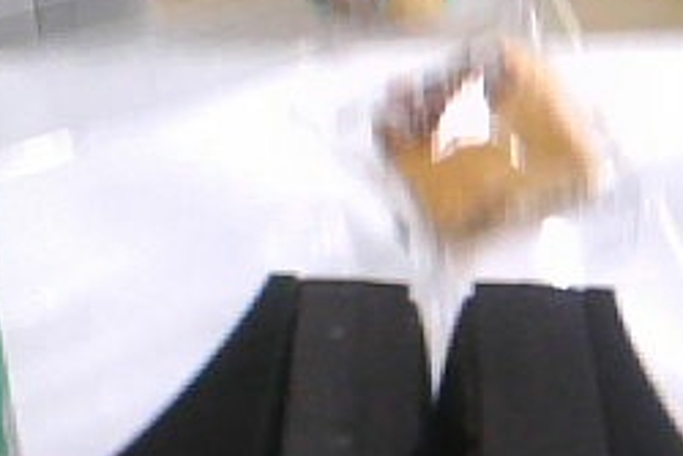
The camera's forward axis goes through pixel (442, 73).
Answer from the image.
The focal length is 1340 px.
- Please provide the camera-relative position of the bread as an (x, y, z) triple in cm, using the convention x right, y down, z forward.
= (1.9, 3.0, 53.2)
